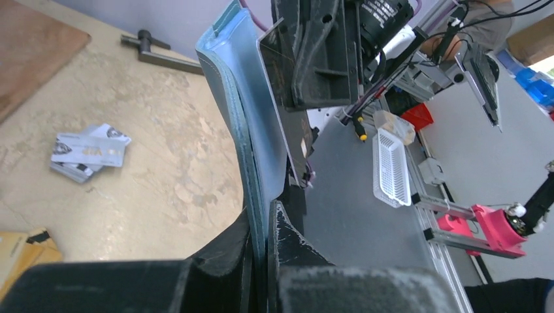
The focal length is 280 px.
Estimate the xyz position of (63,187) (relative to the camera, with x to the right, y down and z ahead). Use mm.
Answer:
(-331, 43, 422)

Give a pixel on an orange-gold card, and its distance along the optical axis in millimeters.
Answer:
(16, 252), 339 millimeters

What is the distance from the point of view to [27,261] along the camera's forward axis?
339mm

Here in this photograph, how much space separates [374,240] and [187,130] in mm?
499

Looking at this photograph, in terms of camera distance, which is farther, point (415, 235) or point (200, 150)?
point (415, 235)

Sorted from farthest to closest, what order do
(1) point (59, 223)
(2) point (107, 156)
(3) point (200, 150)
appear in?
(3) point (200, 150) → (2) point (107, 156) → (1) point (59, 223)

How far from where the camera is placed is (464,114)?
2663 millimetres

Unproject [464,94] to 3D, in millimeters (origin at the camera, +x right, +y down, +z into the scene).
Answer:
(1798, -638, 2736)

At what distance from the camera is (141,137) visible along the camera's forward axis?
1.754ft

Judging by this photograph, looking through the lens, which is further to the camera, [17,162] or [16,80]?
[16,80]

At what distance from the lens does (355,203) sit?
2.336ft

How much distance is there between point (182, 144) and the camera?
0.571 meters

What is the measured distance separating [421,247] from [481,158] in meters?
2.170

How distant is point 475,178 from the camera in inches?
94.64

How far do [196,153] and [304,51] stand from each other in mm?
437

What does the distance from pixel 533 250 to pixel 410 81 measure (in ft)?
5.444

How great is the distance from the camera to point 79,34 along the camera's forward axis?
58.9cm

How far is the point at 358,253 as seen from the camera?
0.620m
